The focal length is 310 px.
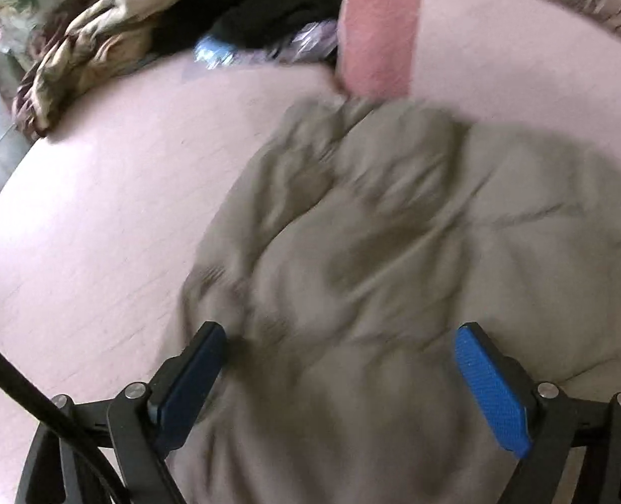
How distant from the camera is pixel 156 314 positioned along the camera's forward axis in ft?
0.72

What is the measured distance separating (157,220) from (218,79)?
0.23 metres

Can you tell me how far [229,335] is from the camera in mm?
126

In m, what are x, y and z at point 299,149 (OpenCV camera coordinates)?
(-0.007, -0.062, 0.181)

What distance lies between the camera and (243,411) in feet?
0.35

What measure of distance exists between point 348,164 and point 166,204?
193 millimetres

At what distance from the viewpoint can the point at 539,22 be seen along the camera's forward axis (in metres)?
0.23

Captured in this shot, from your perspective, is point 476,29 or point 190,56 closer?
point 476,29

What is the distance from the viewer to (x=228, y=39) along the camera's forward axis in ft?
1.22

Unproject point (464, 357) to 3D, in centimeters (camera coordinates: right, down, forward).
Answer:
(5.4, 3.9, 9.6)

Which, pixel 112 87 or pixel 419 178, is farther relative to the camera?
pixel 112 87

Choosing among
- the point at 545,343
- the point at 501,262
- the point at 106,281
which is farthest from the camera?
the point at 106,281

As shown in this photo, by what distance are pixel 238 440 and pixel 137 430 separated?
5.5 cm

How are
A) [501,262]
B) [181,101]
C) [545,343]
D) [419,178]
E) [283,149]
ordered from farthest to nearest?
1. [181,101]
2. [283,149]
3. [419,178]
4. [501,262]
5. [545,343]

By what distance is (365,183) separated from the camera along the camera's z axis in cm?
16.1

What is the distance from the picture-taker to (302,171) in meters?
0.17

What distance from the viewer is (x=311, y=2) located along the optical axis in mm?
357

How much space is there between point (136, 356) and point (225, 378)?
0.14 metres

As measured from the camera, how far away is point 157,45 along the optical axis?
41.8cm

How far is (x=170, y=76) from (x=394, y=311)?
46.9 cm

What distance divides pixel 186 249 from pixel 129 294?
2.56 inches

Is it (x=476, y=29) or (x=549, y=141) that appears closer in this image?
(x=549, y=141)

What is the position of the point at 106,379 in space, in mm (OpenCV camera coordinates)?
(-164, 101, 192)
